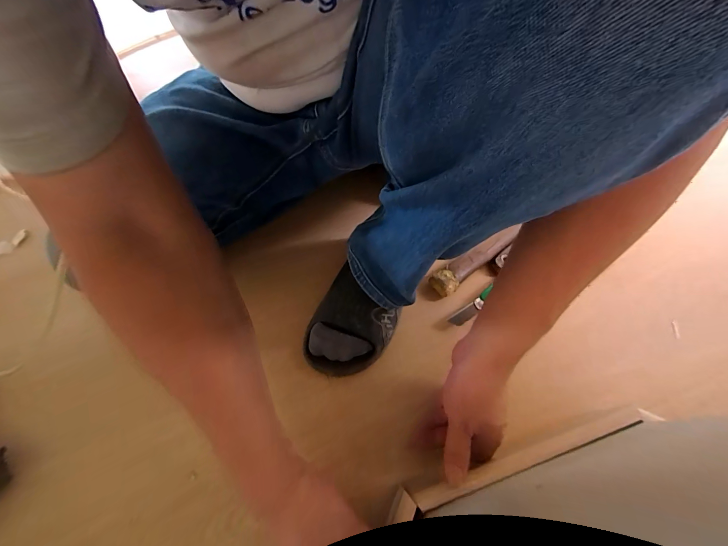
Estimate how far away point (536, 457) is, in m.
0.316
